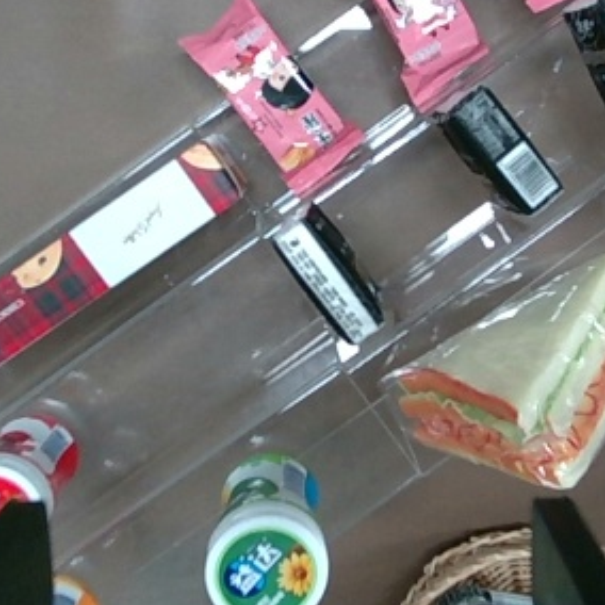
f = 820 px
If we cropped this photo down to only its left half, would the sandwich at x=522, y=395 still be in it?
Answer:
No.
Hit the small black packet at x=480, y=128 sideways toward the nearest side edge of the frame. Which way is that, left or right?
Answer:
Right.
